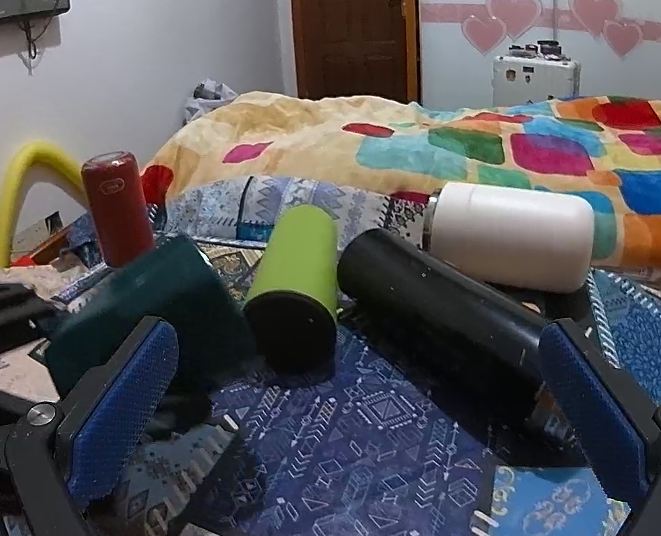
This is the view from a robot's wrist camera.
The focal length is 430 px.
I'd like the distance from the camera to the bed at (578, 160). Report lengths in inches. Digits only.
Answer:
27.4
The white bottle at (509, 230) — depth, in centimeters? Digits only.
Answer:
31.5
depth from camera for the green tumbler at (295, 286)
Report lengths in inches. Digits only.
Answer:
10.8
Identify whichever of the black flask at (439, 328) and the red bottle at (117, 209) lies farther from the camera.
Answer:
red bottle
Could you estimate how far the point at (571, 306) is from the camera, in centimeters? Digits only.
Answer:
31.4
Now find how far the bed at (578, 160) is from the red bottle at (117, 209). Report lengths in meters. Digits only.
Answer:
0.756
